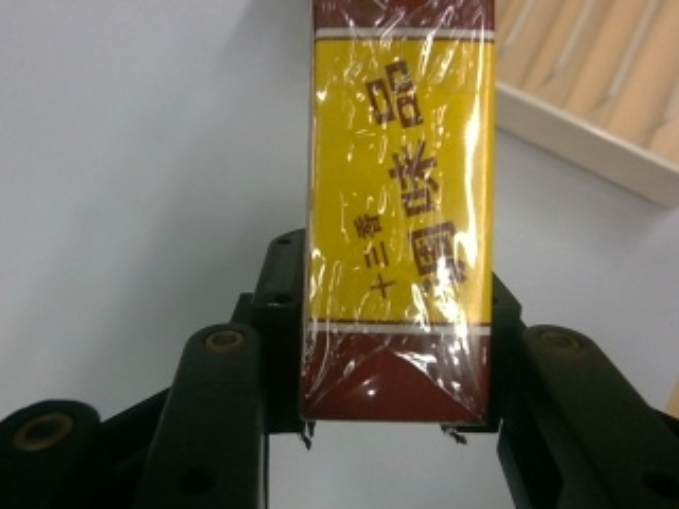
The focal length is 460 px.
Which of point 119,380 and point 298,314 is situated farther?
point 119,380

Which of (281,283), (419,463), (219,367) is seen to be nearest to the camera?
(219,367)

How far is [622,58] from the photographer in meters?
0.252

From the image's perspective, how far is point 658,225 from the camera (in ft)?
0.827

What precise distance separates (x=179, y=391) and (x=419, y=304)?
0.038m

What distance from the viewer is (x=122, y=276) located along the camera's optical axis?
24.5 centimetres

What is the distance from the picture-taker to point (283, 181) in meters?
0.251

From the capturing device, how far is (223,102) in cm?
25.4

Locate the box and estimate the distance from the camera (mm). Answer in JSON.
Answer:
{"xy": [399, 200], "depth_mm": 74}

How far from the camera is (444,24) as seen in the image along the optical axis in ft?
0.241

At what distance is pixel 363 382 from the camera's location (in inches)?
2.95

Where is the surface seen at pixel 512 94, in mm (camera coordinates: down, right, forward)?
(-69, 74, 201)

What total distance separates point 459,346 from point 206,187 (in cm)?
20.4

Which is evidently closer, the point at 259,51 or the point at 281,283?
the point at 281,283

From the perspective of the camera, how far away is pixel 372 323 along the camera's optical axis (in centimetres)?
7.5

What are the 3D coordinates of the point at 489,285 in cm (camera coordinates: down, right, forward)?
(0.5, 2.4, 7.5)

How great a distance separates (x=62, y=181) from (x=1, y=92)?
0.064m

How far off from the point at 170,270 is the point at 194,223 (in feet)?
0.092
